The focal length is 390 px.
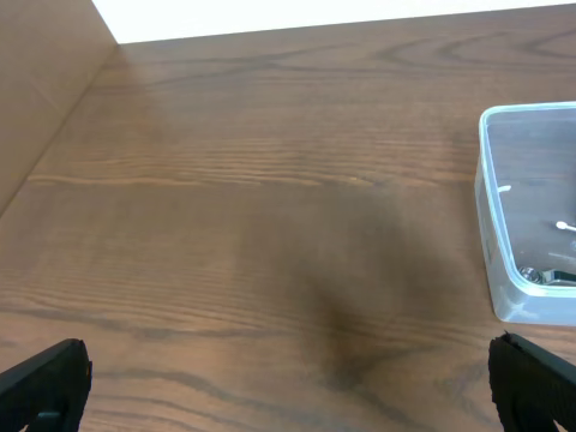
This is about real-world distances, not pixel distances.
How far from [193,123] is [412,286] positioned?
399 mm

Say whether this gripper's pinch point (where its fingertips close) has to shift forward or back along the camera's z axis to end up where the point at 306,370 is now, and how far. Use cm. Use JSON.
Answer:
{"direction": "forward", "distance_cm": 26.0}

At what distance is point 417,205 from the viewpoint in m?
0.428

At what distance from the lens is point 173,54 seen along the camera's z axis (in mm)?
718

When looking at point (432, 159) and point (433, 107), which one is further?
point (433, 107)

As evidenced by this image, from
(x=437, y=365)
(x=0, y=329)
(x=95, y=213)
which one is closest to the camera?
(x=437, y=365)

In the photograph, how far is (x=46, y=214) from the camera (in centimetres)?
54.5

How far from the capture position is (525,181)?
0.413 metres

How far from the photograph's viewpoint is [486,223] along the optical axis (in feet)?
1.133

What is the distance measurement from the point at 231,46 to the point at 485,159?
52.3 cm

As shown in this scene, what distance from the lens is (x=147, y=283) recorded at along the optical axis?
44.5 centimetres

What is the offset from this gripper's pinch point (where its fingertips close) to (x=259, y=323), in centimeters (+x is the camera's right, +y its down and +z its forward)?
(-3.0, 7.3, 29.5)

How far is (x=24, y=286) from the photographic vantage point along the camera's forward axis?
480mm

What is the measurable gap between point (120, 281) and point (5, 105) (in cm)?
33.9

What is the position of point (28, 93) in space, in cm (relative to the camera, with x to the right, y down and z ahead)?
(-39.6, -18.8, 60.4)

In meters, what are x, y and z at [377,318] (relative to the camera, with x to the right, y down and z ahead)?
(0.085, 0.097, 0.368)

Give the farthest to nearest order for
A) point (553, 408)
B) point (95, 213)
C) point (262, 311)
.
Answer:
point (95, 213) > point (262, 311) > point (553, 408)

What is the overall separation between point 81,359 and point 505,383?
3.90 inches

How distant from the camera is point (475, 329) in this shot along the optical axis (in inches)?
13.49

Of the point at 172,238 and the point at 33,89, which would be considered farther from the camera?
the point at 33,89

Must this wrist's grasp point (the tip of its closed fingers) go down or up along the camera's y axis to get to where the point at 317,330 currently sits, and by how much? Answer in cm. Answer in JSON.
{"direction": "down", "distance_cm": 7.6}

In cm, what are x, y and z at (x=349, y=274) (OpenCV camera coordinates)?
(6.4, 6.0, 39.9)

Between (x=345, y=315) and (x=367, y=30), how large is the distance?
1.588 ft

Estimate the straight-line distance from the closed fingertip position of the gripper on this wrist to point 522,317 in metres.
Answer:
0.302

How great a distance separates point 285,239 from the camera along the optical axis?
1.441ft

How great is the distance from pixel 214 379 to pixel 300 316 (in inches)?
3.95

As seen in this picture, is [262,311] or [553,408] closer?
[553,408]
